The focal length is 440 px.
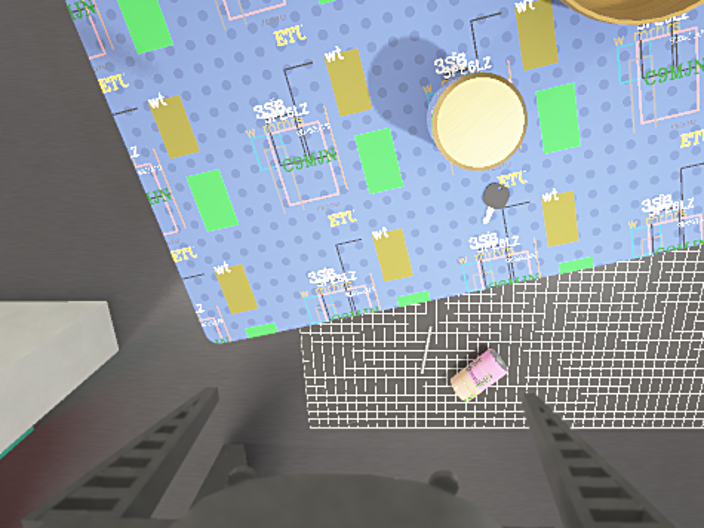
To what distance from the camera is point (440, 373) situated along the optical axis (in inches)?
21.10

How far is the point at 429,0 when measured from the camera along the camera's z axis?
39.3 cm

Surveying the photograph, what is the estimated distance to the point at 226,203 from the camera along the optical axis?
49.0 cm

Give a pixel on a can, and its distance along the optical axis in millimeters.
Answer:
(477, 120), 323 millimeters

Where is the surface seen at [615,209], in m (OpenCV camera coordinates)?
(0.281, -0.057, 0.437)

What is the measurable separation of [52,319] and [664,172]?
148.0 cm

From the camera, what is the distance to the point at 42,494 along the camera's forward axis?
175.5cm

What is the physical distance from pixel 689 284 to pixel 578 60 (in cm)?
28.0

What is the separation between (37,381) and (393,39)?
122.3 cm

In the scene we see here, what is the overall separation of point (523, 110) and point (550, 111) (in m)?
0.122

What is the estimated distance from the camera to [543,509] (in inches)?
60.23

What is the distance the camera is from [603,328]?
0.489 meters

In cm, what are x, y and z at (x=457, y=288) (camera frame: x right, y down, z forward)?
(12.2, 2.8, 49.1)

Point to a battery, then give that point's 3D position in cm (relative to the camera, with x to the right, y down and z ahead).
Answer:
(479, 375), at (14.8, 12.8, 49.5)

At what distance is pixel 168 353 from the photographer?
147.3cm

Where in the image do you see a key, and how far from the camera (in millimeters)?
(494,199), 447 millimeters

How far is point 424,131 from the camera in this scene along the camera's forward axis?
43.5 cm
